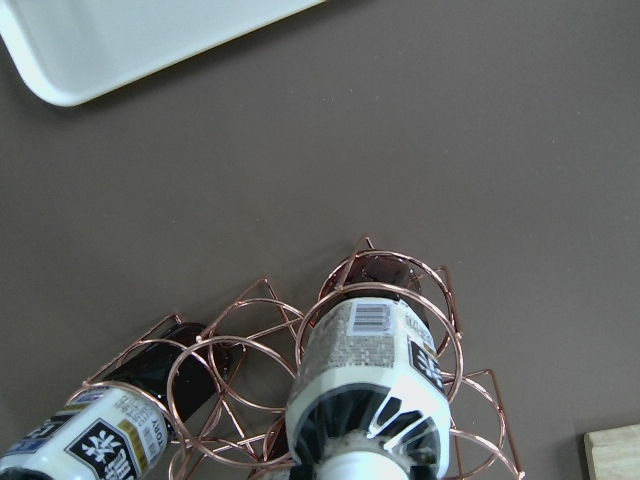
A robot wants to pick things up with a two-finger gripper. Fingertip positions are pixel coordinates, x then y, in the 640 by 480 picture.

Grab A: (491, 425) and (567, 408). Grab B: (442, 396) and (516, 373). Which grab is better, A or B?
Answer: B

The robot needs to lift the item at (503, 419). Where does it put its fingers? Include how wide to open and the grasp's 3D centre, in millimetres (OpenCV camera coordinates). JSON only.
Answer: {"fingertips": [[480, 409], [511, 395]], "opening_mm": 26, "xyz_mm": [139, 131, 370]}

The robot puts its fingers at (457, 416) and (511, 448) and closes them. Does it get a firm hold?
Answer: Yes

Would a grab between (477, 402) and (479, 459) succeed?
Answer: Yes

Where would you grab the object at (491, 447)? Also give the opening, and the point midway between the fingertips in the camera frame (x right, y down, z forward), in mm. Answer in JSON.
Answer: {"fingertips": [[473, 447], [498, 413]], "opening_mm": 38, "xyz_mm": [134, 156, 375]}

